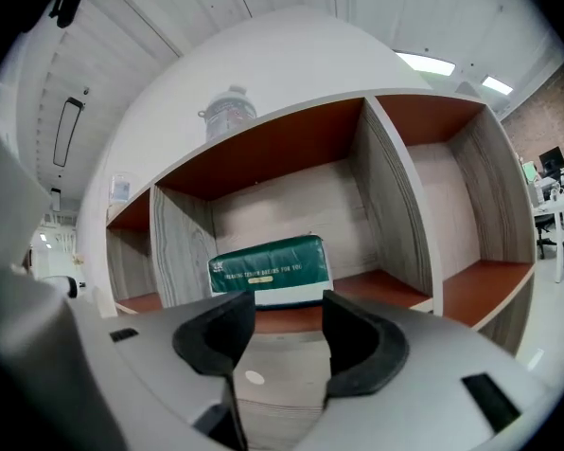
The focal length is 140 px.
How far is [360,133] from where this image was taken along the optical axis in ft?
0.490

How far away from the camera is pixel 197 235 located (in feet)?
0.806

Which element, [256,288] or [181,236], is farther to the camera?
[181,236]

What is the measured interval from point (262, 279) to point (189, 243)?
0.156 meters

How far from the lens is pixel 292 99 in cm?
27.5

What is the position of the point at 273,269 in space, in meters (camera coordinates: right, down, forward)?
(-0.009, 0.050, 0.158)

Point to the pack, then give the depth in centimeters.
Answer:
(267,270), 16.0 centimeters

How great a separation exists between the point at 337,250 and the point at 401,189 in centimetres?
14.6

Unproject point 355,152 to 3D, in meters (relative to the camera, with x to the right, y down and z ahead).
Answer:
(0.112, -0.112, 0.189)

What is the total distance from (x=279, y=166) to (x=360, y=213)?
15.7cm

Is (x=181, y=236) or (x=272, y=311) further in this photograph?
(x=181, y=236)

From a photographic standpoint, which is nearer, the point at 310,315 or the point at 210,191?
the point at 310,315

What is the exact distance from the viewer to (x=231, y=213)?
286 millimetres

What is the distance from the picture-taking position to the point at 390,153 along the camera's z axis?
0.346ft

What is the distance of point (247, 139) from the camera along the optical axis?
15.2cm

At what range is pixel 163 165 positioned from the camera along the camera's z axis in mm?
379

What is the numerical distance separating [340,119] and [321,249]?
0.506 feet

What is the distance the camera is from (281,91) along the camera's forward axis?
28.6cm
